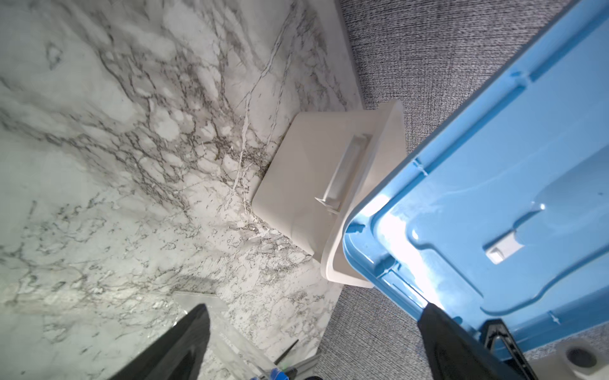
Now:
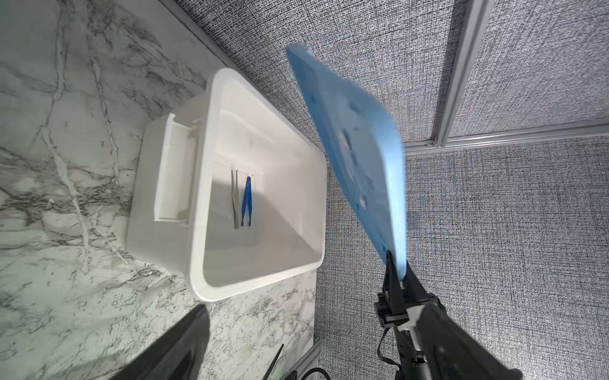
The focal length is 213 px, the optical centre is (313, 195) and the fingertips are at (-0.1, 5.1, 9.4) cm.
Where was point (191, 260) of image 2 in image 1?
[334, 241]
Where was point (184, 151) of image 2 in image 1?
[346, 151]
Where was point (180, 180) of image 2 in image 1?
[339, 174]
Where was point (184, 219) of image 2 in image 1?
[331, 206]
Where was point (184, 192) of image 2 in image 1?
[338, 184]
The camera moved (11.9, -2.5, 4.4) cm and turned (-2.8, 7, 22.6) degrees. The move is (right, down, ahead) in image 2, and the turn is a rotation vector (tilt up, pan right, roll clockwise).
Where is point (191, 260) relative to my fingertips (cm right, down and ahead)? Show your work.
Same point in image 1: (334, 241)
Lens distortion: small
Without the rotation = (334, 241) rotated by (2.8, -7, -22.6) degrees = (322, 224)
Disparity in x = 322 - 191 = 131 px
Pixels from centre = 322 - 313 = 9 px
Depth = (focal length · move right - pixels from centre · move ahead) / disparity = (213 · 11.9 - 9 · 4.4) / 131 = (2534.7 - 39.6) / 131 = 2495.1 / 131 = 19.0 cm
Right of the camera ≈ -11.0 cm
Down from the camera ≈ 5.5 cm
From the fingertips = (right, down, depth) - fingertips = (-11.0, 5.5, 19.0) - (-0.1, 5.1, 9.4) = (-10.9, 0.4, 9.6) cm
Between the fingers? no
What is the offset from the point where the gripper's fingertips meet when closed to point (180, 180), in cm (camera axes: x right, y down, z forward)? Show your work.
Same point in image 1: (339, 174)
Lens distortion: small
Without the rotation = (339, 174) rotated by (2.8, -7, -22.6) degrees = (302, 160)
Disparity in x = 302 - 180 = 122 px
Pixels from centre = 302 - 313 = -11 px
Depth = (focal length · move right - pixels from centre · move ahead) / disparity = (213 · 11.9 - (-11) · 4.4) / 122 = (2534.7 - (-48.4)) / 122 = 2583.1 / 122 = 21.2 cm
Right of the camera = (x - centre x) · depth / focal length = (180 - 313) · 21.2 / 213 = -13.2 cm
Down from the camera = (y - centre y) · depth / focal length = (180 - 195) · 21.2 / 213 = -1.5 cm
From the fingertips = (right, down, depth) - fingertips = (-13.2, -1.5, 21.2) - (-0.1, 5.1, 9.4) = (-13.1, -6.6, 11.8) cm
Between the fingers? no
